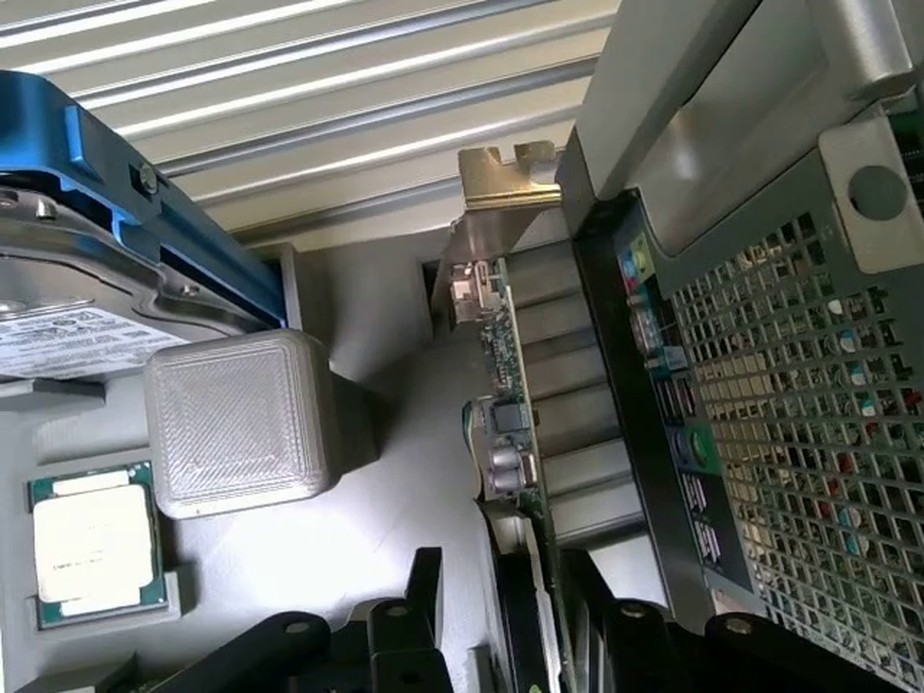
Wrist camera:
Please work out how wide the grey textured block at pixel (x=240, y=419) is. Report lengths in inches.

roughly 1.3 in

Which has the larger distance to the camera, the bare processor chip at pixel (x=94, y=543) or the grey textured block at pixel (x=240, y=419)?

the bare processor chip

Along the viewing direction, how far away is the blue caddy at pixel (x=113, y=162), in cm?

roughly 11.0 cm

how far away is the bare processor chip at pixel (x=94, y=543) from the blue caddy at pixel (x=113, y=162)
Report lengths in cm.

roughly 17.3 cm

